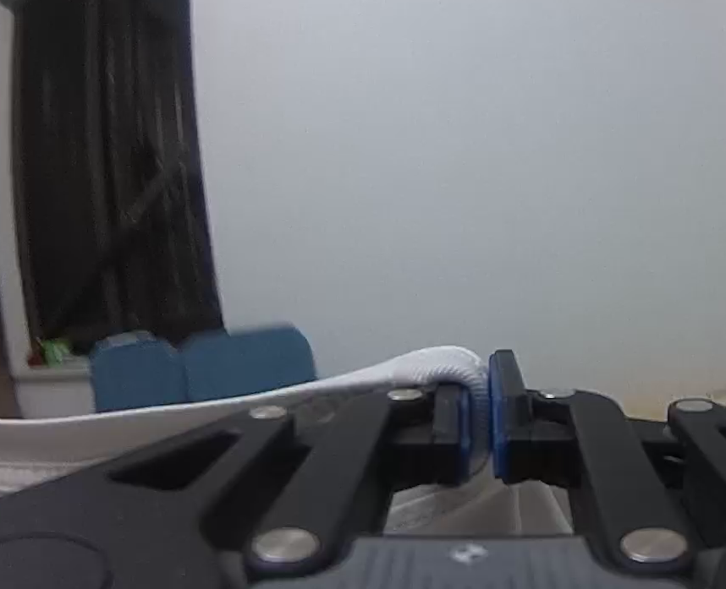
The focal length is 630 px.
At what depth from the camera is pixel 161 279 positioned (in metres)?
1.960

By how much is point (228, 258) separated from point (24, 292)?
3.375 ft

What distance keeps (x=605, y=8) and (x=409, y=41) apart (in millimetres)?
511

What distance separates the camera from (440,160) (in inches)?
60.10

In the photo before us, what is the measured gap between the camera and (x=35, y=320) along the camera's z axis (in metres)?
2.164

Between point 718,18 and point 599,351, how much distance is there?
0.884 m

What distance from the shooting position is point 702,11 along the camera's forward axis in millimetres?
1270

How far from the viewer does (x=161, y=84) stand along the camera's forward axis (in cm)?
191.7

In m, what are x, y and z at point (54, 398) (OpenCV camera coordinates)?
(-1.096, 0.388, 2.025)

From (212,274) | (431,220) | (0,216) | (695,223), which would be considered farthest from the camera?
(0,216)

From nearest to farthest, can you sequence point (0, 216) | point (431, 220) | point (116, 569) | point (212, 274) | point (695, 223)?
1. point (116, 569)
2. point (695, 223)
3. point (431, 220)
4. point (212, 274)
5. point (0, 216)

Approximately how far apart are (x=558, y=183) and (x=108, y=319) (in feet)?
4.953

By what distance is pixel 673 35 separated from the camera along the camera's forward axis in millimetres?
1304

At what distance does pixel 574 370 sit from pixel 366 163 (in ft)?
2.402

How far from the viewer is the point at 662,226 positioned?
135.0cm

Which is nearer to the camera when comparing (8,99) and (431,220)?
(431,220)

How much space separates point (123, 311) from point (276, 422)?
2.090 meters

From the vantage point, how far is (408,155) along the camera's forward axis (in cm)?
155.3

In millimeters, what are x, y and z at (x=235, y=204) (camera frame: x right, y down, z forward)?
(-359, -244, 1730)

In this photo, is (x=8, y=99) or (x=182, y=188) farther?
(x=8, y=99)

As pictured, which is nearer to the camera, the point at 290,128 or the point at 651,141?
the point at 651,141

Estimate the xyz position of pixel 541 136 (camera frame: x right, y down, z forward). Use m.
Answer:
(0.423, -0.378, 1.437)

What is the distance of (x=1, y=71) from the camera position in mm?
2149
